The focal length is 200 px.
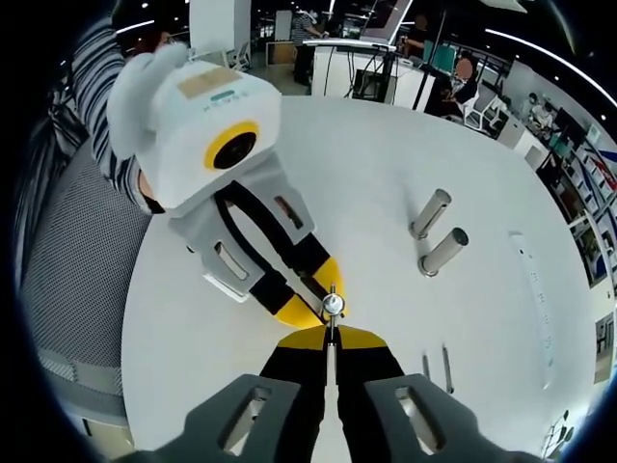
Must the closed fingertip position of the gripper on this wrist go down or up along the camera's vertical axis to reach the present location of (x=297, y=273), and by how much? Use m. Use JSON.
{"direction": "up", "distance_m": 0.037}

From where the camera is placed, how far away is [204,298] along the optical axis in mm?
167

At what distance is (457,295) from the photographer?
186 mm

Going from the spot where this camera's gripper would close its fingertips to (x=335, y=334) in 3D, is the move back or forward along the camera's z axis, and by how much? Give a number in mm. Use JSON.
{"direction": "back", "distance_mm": 22}

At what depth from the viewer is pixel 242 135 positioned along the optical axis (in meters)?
0.069

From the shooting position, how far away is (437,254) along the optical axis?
0.575 ft

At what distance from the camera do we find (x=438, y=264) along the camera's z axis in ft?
0.590

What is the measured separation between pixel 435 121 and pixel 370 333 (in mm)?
614

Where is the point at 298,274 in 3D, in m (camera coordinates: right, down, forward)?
(-0.015, 0.026, 0.138)

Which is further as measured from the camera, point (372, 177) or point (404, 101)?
point (404, 101)

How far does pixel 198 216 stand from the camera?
0.338 feet

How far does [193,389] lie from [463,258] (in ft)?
1.076

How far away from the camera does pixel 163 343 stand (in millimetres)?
134

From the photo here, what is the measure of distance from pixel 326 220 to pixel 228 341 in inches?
6.31

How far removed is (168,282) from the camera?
0.169 meters

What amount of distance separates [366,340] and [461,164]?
1.392 ft

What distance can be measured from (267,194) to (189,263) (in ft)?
0.432

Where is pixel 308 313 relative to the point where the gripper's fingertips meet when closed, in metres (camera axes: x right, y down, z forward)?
(-0.013, -0.012, 0.002)

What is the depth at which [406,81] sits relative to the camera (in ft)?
4.606

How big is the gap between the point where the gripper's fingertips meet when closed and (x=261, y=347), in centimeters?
6.7

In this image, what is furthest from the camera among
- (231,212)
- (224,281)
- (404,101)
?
(404,101)

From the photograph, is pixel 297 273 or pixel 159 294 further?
pixel 159 294

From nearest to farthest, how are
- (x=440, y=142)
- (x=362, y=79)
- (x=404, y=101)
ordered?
1. (x=440, y=142)
2. (x=404, y=101)
3. (x=362, y=79)

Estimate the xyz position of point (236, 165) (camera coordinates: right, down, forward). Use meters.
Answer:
(-0.043, -0.037, 0.094)

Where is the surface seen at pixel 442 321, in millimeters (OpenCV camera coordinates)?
(125, 87, 170)

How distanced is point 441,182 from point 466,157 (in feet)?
0.602

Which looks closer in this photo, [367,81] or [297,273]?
[297,273]
